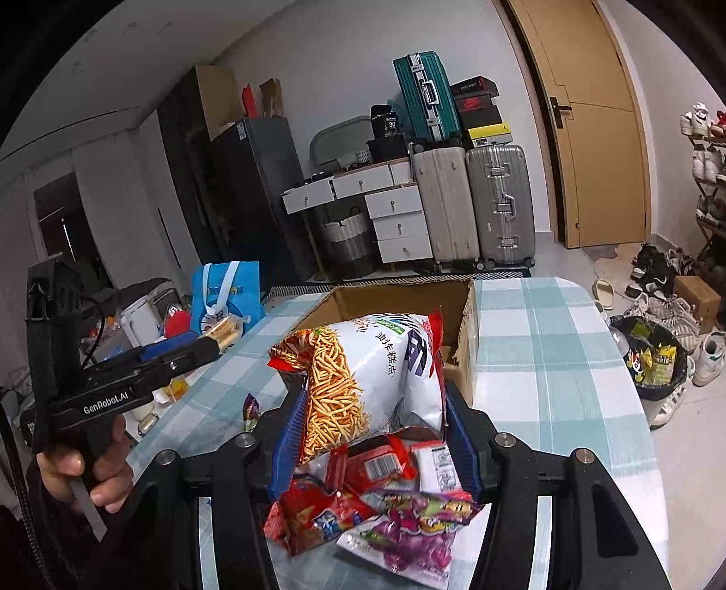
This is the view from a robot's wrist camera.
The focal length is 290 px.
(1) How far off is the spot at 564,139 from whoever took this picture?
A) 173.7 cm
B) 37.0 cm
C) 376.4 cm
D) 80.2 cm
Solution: A)
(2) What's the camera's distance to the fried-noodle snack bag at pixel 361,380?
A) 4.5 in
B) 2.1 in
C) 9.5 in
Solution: A)
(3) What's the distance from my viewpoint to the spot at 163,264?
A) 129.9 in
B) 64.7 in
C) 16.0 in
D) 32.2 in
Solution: A)
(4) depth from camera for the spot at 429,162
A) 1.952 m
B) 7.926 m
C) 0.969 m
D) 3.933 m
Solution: A)
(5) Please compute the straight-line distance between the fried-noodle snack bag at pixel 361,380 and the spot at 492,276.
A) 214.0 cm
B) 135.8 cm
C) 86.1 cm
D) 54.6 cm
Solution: A)
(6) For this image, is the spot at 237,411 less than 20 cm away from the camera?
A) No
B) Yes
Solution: A)
